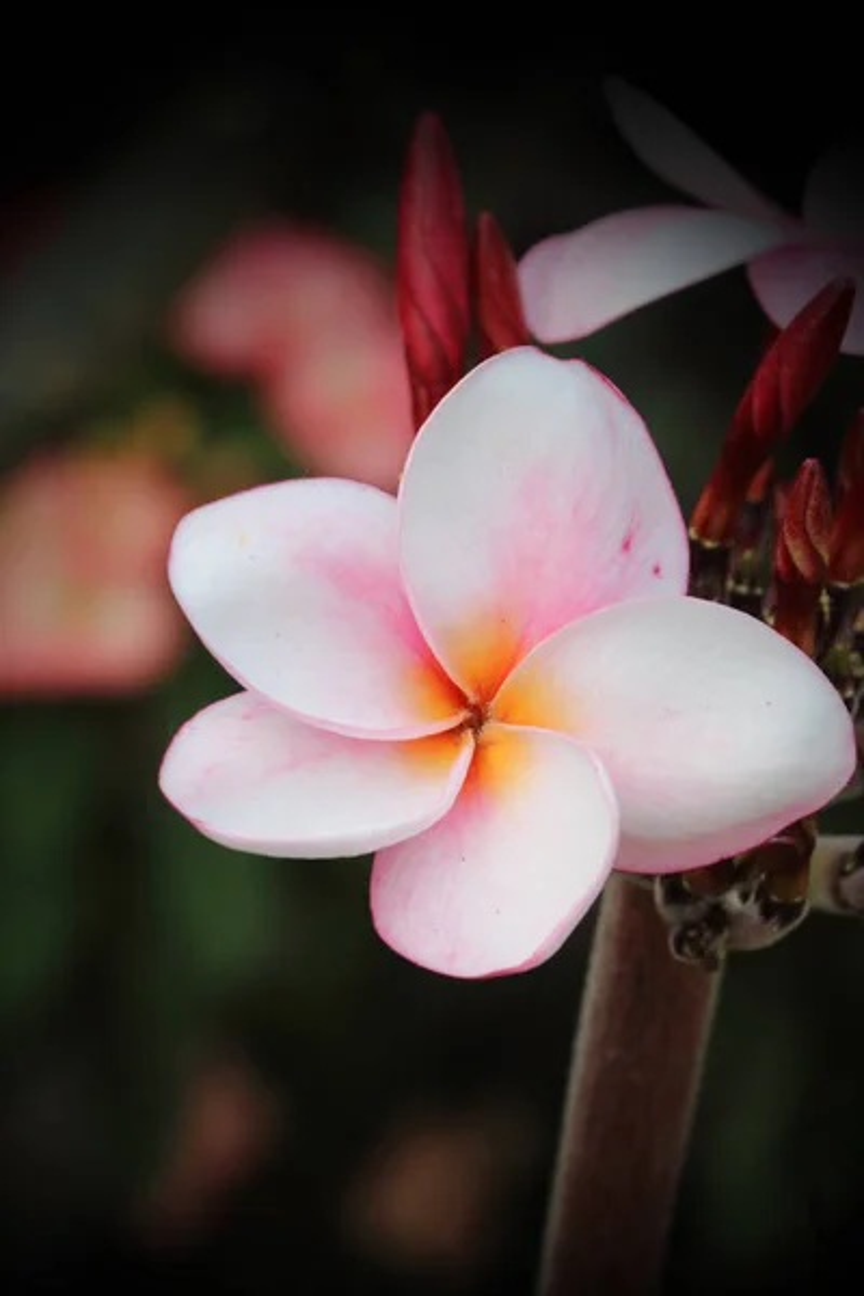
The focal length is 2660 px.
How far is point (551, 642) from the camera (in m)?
0.263
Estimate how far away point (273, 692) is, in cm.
26.2
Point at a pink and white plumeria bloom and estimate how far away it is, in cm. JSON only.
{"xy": [491, 679], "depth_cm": 27.4}
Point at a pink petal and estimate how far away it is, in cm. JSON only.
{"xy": [690, 724], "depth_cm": 25.8}
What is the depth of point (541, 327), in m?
0.293
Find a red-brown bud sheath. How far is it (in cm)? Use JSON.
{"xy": [433, 266], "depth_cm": 30.1}
